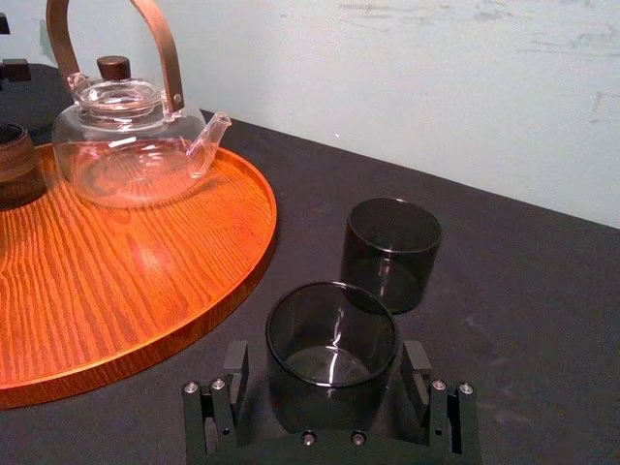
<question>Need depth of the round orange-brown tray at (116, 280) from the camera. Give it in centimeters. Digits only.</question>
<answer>28.5</answer>
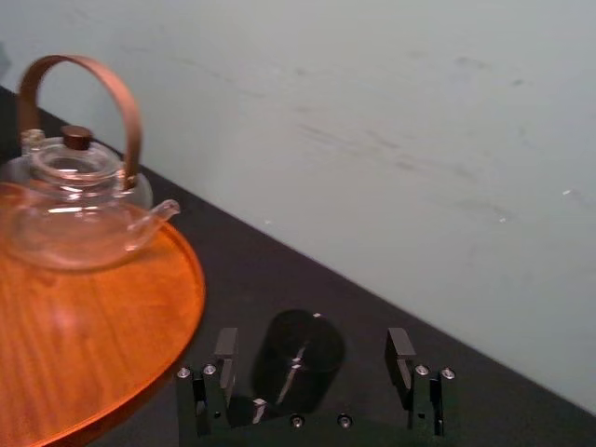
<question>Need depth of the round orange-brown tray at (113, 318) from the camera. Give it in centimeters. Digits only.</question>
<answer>31.9</answer>
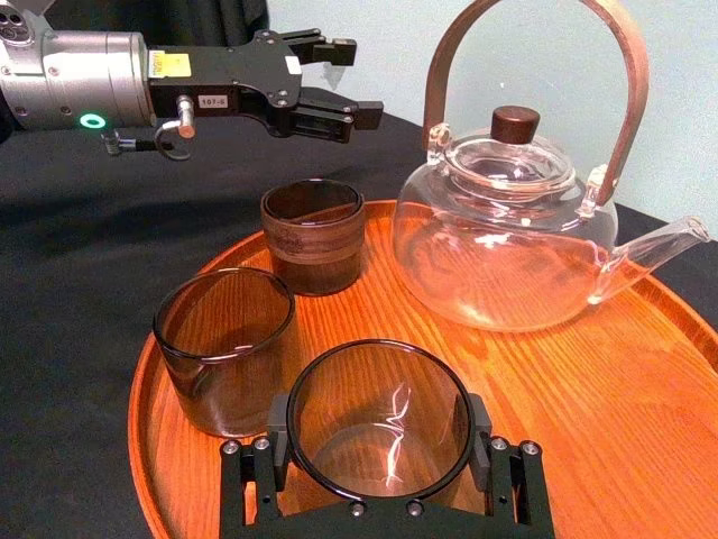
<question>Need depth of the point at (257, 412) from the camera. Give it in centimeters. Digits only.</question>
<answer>21.5</answer>
